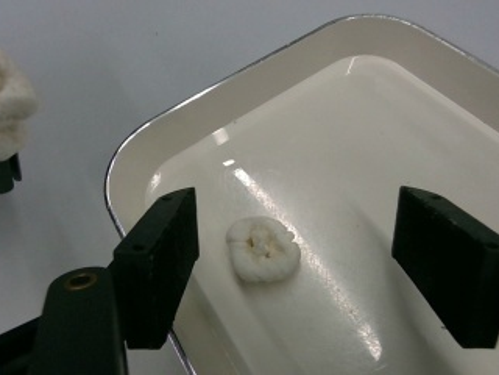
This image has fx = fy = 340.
Give the depth of the tray floor located at (404,102) relative to the camera. A rough figure will do. Answer in a sentence. The tray floor located at (404,102) sits 0.15 metres from the camera.
Give the depth of point (492,35) relative to the camera. A rough figure will do. Answer in a sentence. Point (492,35) sits 0.16 metres from the camera.
Give the depth of point (200,84) relative to the camera. A rough figure will do. Answer in a sentence. Point (200,84) sits 0.17 metres from the camera.
